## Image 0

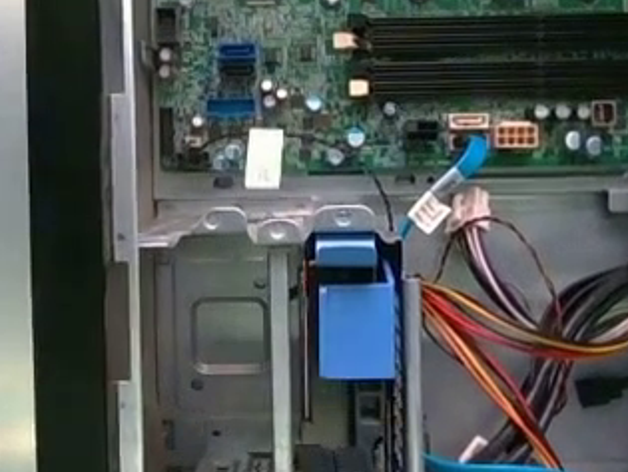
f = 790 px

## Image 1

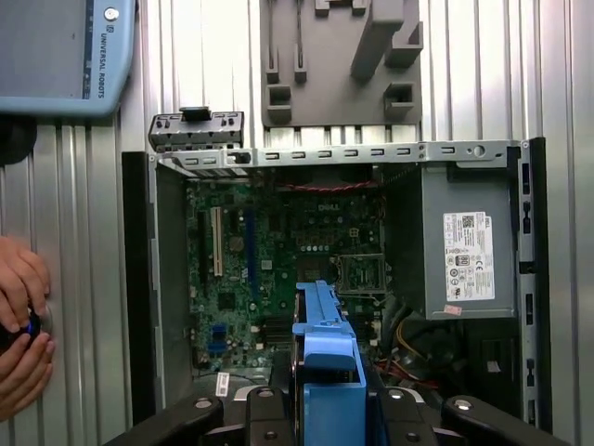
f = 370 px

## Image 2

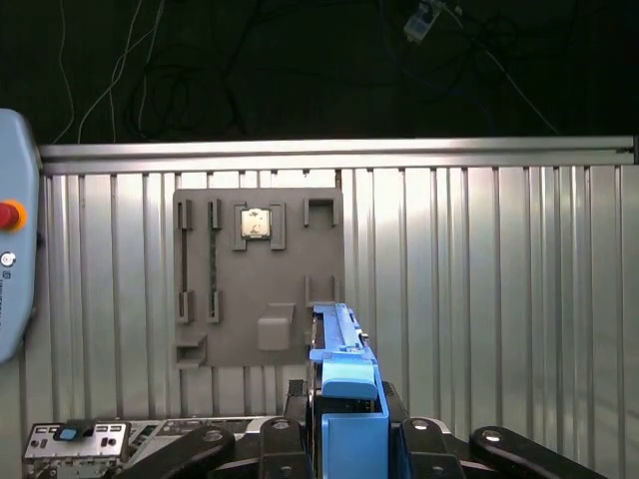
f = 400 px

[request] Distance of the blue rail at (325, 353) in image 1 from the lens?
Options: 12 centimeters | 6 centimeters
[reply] 12 centimeters
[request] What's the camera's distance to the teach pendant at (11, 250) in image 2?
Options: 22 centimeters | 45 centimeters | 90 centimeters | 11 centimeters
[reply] 45 centimeters
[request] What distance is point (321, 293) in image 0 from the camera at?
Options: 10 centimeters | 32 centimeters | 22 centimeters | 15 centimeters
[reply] 22 centimeters
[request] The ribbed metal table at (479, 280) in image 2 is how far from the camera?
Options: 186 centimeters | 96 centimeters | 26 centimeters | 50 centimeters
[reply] 50 centimeters
